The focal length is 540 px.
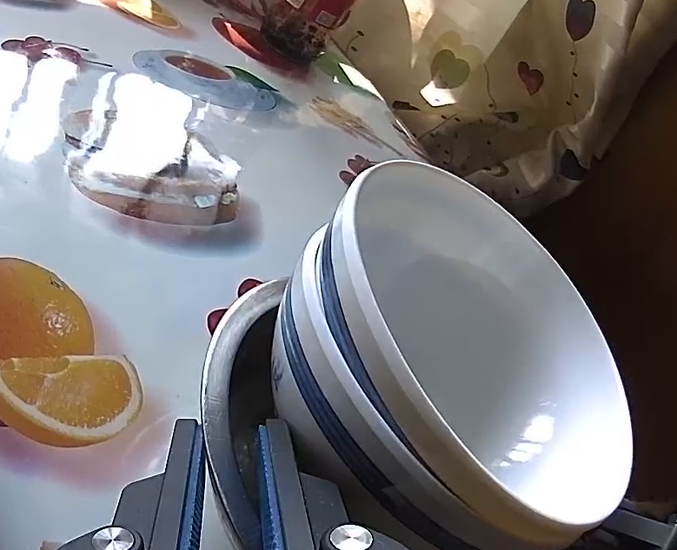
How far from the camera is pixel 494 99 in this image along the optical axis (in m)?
0.679

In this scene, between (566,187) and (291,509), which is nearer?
(291,509)

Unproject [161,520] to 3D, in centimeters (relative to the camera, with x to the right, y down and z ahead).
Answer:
(-2.8, 4.1, 7.8)

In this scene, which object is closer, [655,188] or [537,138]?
[537,138]

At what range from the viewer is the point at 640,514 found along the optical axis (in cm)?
15.7

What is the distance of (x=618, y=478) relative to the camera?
0.128 m

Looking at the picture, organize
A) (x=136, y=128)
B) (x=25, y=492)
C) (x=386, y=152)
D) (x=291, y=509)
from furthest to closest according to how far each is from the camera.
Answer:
(x=386, y=152) > (x=136, y=128) > (x=25, y=492) > (x=291, y=509)

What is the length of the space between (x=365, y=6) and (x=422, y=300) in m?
0.581

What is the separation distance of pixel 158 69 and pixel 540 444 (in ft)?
0.990

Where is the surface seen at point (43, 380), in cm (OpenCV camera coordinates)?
(-9.1, 3.3, 14.7)

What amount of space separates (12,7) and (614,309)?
106.0 cm

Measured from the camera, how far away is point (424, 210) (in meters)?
0.155

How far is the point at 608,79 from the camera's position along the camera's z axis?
0.571 metres

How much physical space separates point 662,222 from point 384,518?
3.378 ft

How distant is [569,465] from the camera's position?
0.147 m

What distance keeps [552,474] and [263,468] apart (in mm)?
100

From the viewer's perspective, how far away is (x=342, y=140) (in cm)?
40.6

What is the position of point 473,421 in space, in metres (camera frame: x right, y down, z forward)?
(0.044, 0.045, 0.160)

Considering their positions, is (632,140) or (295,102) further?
(632,140)

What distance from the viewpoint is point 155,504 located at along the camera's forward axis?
0.271 ft

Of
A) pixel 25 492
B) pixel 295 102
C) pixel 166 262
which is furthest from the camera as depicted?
pixel 295 102

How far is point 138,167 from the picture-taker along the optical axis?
24.0cm

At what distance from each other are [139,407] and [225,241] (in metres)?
0.101
